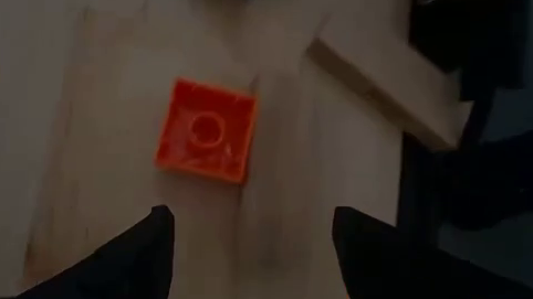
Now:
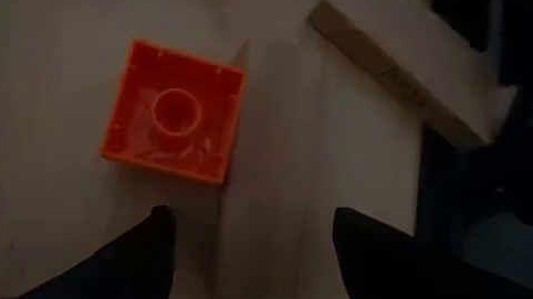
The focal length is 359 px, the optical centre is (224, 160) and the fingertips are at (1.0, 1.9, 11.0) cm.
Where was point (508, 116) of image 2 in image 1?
[465, 126]
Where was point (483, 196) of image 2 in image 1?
[456, 193]
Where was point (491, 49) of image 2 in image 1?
[455, 70]
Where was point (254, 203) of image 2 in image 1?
[266, 197]
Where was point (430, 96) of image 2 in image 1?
[405, 110]
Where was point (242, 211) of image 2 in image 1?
[257, 203]
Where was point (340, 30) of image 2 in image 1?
[331, 60]
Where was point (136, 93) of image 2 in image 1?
[180, 113]
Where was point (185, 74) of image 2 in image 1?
[214, 99]
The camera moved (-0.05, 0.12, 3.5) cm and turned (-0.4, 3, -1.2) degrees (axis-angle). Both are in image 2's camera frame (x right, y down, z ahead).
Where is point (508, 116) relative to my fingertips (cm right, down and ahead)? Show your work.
Same point in image 1: (465, 126)
Lens distortion: small
Corrected for the turn = (465, 126) rotated by (0.4, -3, 1.2) degrees = (439, 129)
Parallax in x = 439 - 508 = -69 px
Pixels from centre = 439 - 224 = 215 px
Depth = (focal length * move right - pixels from centre * move ahead) / parallax = (359 * (-0.05) - 215 * 3.5) / (-69) = (-17.95 - 752.5) / (-69) = -770.45 / (-69) = 11.2 cm
Right of the camera = (x - centre x) * depth / focal length = (508 - 224) * 11.2 / 359 = 8.9 cm
Down from the camera = (y - centre y) * depth / focal length = (116 - 160) * 11.2 / 359 = -1.4 cm
From the fingertips = (right, down, depth) - fingertips = (8.9, -1.4, 11.2) - (1.0, 1.9, 11.0) = (7.9, -3.3, 0.2) cm
Between the fingers? no
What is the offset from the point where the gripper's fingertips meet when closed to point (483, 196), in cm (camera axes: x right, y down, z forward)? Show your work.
Same point in image 1: (456, 193)
Lens distortion: small
Corrected for the turn = (456, 193) rotated by (0.4, -3, 1.2) degrees = (429, 194)
Parallax in x = 429 - 483 = -54 px
Pixels from centre = 429 - 224 = 205 px
Depth = (focal length * move right - pixels from centre * move ahead) / parallax = (359 * (-0.05) - 205 * 3.5) / (-54) = (-17.95 - 717.5) / (-54) = -735.45 / (-54) = 13.6 cm
Right of the camera: about 10.0 cm
Down from the camera: about 1.4 cm
From the fingertips = (right, down, depth) - fingertips = (10.0, 1.4, 13.6) - (1.0, 1.9, 11.0) = (9.0, -0.5, 2.6) cm
Between the fingers? no
